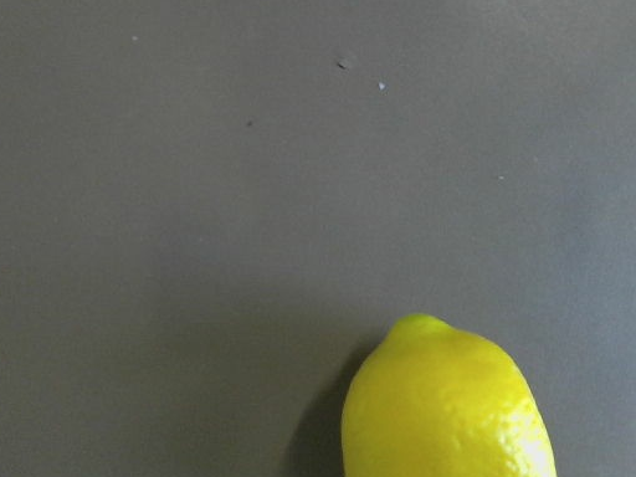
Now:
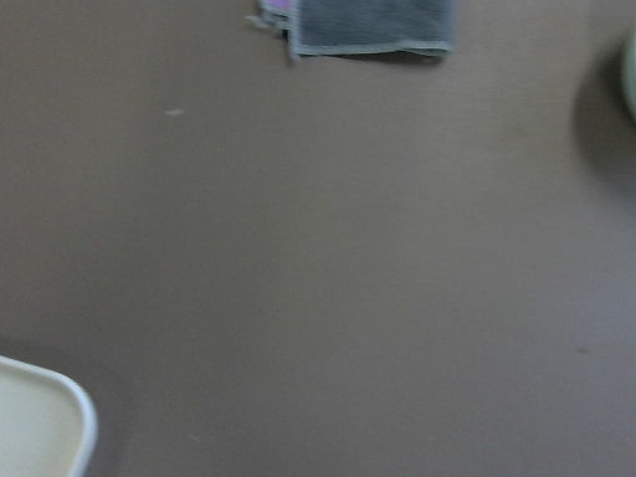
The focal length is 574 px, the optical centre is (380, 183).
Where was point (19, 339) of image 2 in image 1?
out of view
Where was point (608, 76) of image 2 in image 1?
out of view
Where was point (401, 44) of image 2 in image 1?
out of view
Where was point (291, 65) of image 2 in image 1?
out of view
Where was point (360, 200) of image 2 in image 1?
out of view
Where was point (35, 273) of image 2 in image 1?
out of view
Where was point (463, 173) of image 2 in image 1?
out of view
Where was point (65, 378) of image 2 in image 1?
out of view
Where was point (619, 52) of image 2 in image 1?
out of view
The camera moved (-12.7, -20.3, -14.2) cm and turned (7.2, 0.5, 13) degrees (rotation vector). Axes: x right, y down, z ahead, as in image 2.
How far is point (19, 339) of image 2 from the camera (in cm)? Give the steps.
Same point in image 1: out of view, so can't triangulate
Depth ~ 32.8 cm
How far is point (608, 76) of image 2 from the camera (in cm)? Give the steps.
Same point in image 1: out of view, so can't triangulate
Depth ~ 40.1 cm
